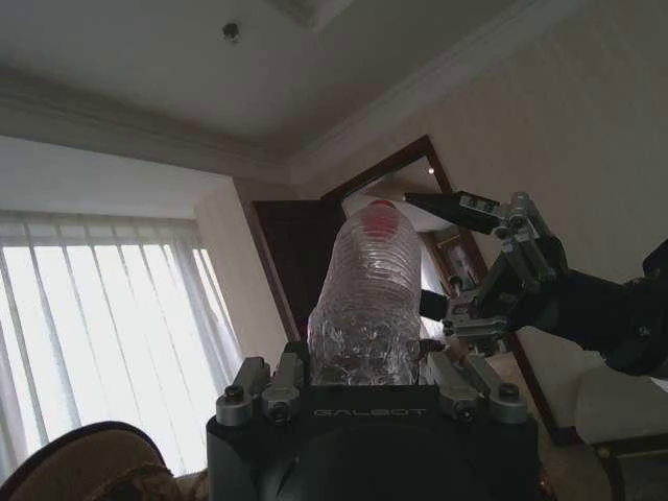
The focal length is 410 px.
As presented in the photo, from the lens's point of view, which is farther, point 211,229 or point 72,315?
point 211,229

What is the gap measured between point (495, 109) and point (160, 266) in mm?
2225

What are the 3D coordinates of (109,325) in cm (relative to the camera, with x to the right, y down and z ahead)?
(-121.4, 37.2, 220.1)

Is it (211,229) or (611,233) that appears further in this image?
(211,229)

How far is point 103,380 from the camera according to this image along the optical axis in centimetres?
205.8

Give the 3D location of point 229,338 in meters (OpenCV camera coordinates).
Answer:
(-0.701, 0.550, 2.731)

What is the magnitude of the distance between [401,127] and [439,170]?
395mm

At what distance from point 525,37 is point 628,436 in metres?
1.958

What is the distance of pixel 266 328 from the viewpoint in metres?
2.357

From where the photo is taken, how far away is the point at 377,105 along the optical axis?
266.6 centimetres

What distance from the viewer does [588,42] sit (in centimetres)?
203.8

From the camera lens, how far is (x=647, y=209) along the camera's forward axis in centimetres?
197.9

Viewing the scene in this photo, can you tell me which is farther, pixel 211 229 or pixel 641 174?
pixel 211 229

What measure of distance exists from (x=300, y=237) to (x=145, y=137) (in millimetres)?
1045

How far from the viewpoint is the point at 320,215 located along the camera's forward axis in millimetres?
2862

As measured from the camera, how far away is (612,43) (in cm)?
198.8

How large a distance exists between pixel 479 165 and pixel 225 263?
161.5 cm

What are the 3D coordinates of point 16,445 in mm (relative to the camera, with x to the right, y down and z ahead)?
(-1304, 776, 1677)

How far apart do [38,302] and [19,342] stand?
21.4cm

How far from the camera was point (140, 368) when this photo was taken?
2.223 metres

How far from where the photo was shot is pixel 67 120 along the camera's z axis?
171.8cm
